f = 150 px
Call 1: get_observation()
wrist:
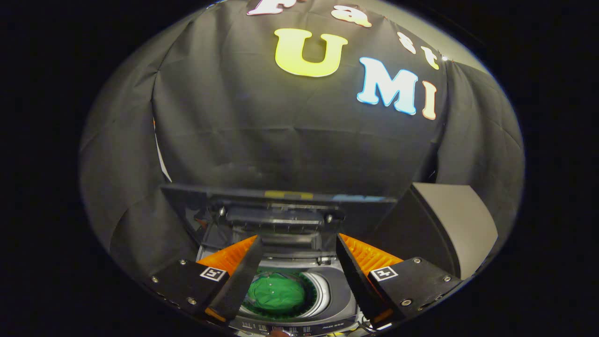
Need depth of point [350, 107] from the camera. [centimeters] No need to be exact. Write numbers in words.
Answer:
sixty-one centimetres
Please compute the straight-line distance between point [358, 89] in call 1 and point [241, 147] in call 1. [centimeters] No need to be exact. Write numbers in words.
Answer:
sixty centimetres
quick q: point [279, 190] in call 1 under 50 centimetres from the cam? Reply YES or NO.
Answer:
NO
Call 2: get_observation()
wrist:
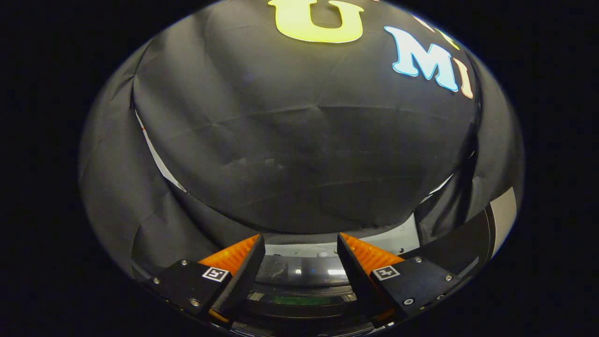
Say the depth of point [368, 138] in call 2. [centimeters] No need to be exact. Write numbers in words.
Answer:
fifty-one centimetres
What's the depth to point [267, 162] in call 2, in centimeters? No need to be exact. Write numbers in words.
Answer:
fifty-two centimetres
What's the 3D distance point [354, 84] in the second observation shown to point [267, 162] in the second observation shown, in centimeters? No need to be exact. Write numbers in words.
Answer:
forty-two centimetres
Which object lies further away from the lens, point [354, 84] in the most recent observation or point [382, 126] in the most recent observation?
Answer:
point [382, 126] in the most recent observation
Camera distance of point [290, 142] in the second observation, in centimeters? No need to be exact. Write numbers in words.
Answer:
forty-nine centimetres
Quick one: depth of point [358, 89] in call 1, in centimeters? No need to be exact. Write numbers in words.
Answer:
fifty-six centimetres
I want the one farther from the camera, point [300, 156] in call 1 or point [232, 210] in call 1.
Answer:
point [300, 156] in call 1
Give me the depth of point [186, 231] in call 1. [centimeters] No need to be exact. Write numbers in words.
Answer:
fifty-nine centimetres
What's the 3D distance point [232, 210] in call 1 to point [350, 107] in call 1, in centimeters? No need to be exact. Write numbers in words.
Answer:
sixty-six centimetres
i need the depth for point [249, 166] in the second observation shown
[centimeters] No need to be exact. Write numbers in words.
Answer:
fifty-one centimetres
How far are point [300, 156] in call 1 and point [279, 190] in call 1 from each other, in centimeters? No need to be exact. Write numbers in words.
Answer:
twenty-two centimetres
